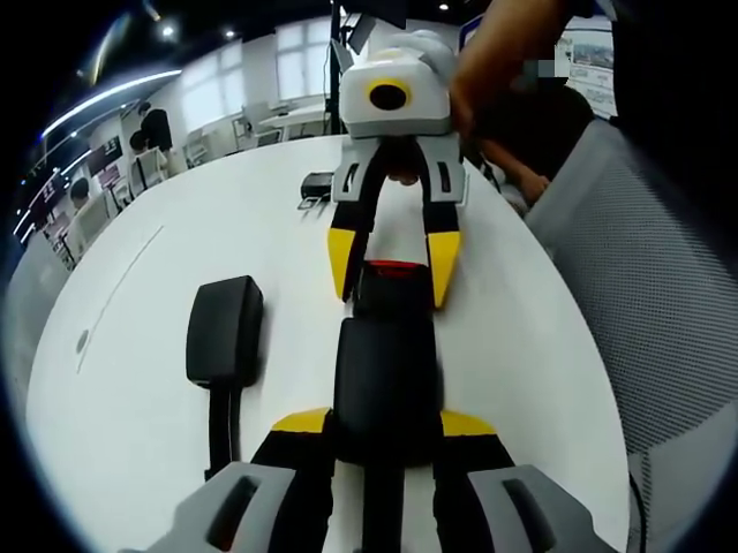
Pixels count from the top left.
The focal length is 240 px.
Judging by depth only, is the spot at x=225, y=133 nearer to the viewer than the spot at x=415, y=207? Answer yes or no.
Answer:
no
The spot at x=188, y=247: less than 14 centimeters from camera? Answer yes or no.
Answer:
no
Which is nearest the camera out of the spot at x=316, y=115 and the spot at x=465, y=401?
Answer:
spot at x=465, y=401
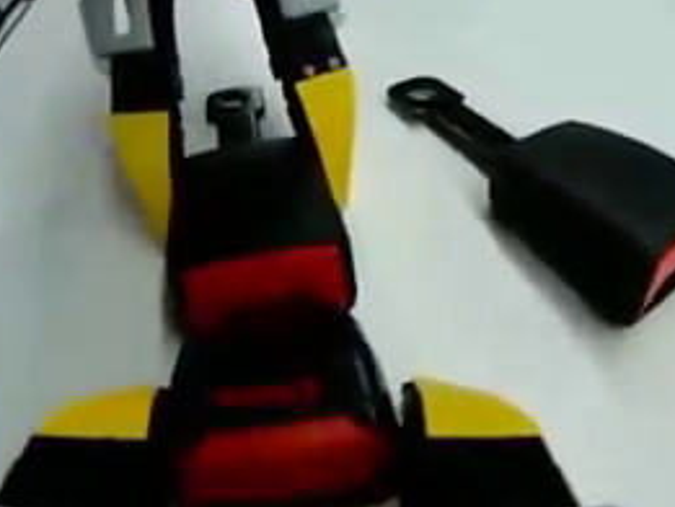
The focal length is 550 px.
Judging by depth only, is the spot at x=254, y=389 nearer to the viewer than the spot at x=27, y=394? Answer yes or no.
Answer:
yes
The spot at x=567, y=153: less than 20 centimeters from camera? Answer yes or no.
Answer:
yes
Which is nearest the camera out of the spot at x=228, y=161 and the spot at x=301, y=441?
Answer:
spot at x=301, y=441
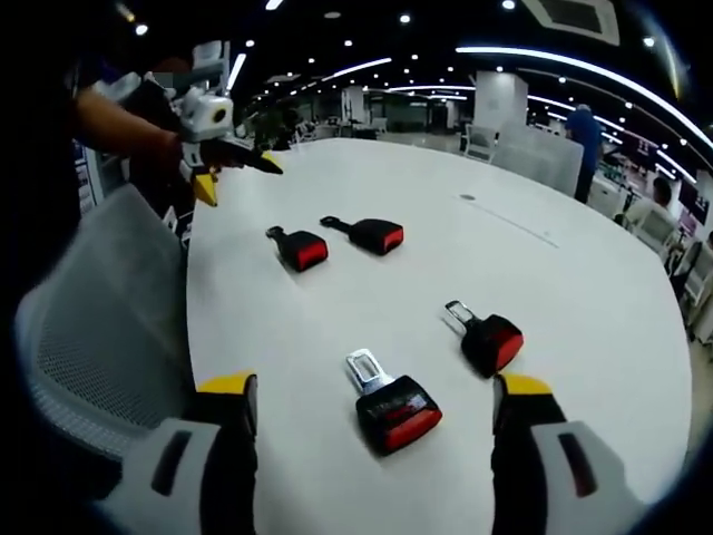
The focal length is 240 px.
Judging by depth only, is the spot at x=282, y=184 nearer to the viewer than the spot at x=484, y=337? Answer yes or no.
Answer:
no
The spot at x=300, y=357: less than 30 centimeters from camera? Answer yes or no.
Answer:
yes
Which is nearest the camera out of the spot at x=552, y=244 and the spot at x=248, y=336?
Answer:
spot at x=248, y=336
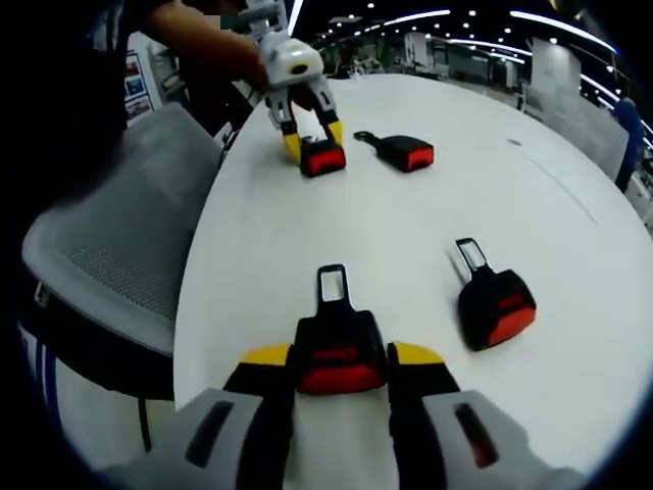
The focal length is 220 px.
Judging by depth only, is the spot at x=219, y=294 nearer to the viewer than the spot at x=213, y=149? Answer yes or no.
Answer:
yes
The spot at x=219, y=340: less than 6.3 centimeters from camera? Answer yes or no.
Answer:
no
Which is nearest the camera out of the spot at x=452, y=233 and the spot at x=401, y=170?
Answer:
spot at x=452, y=233
